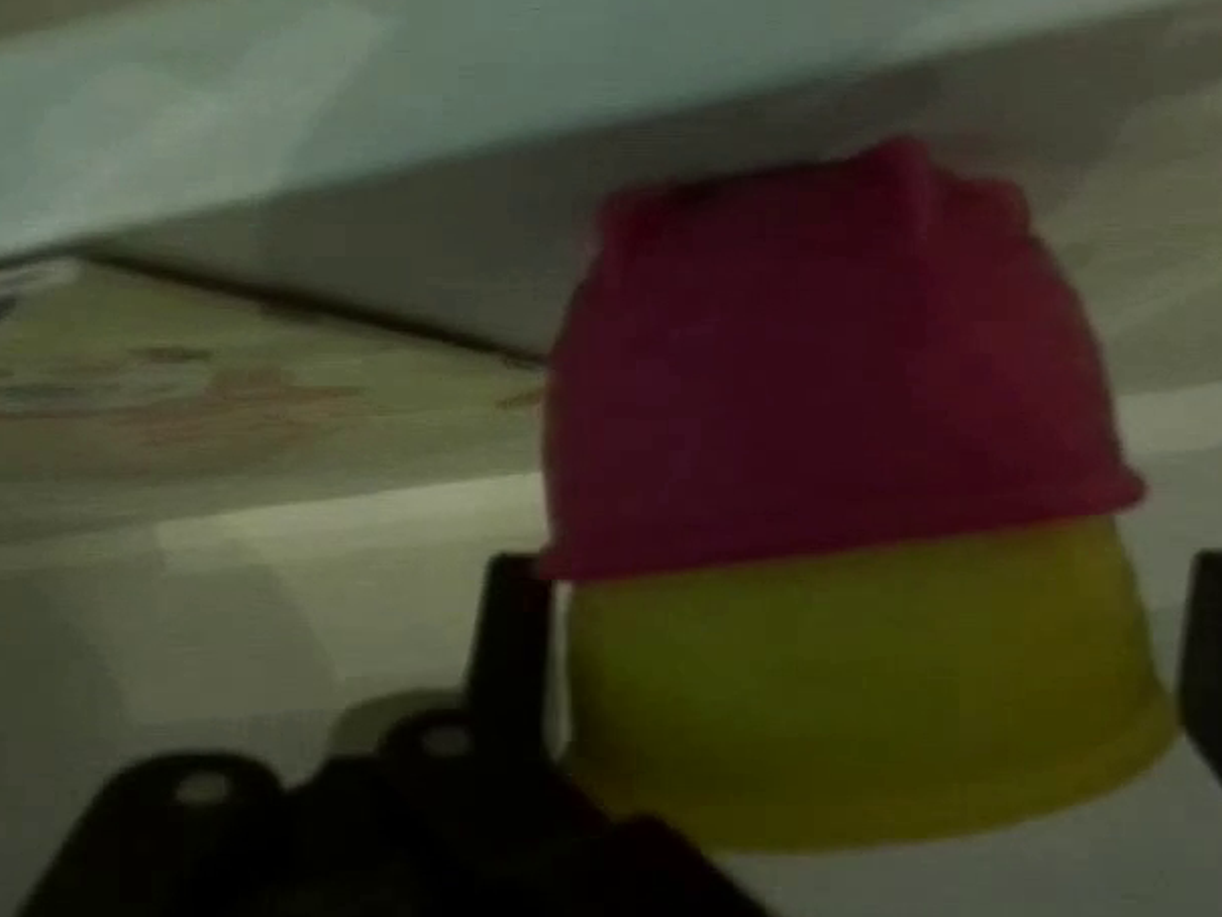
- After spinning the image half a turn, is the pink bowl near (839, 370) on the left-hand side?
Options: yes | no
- yes
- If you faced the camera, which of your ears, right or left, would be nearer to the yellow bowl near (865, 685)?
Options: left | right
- left
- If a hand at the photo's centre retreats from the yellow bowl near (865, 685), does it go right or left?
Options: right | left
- left
